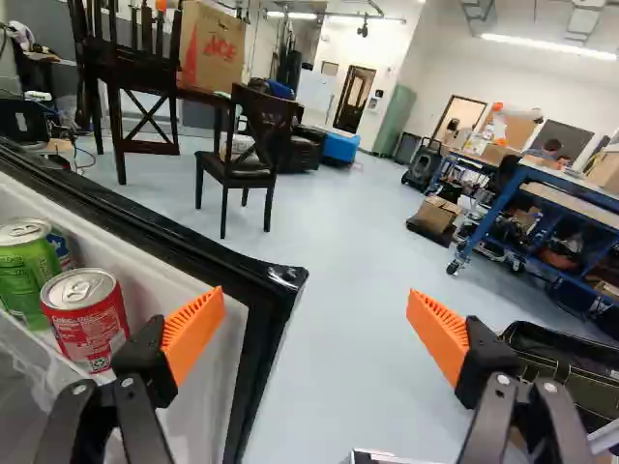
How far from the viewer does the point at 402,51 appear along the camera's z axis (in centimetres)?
554.2

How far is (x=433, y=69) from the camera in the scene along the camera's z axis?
611.3 cm

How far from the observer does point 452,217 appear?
2.56m

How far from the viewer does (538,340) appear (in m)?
0.91

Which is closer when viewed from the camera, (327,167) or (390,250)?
(390,250)

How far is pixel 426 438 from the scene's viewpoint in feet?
2.83

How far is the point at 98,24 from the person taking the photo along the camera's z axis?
4.693 ft

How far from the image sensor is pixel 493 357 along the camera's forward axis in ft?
0.35

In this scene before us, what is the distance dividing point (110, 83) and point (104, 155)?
3.111 ft

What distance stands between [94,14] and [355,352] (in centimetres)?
259.9

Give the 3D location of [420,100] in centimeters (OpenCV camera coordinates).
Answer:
(285.1, -397.1, 647.6)

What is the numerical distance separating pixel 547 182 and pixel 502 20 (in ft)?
20.73

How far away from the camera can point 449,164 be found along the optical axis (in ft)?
13.69

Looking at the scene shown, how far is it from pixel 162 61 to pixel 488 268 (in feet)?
10.66

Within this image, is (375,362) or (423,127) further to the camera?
(423,127)

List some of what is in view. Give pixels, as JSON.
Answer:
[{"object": "green can", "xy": [26, 271]}, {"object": "blue-framed workbench", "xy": [542, 199]}, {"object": "red can", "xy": [85, 319]}]

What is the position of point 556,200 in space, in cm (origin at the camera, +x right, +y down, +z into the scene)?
(162.8, -27.7, 155.1)

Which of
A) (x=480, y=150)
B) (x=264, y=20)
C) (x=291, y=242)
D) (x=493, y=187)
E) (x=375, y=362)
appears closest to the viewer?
(x=375, y=362)
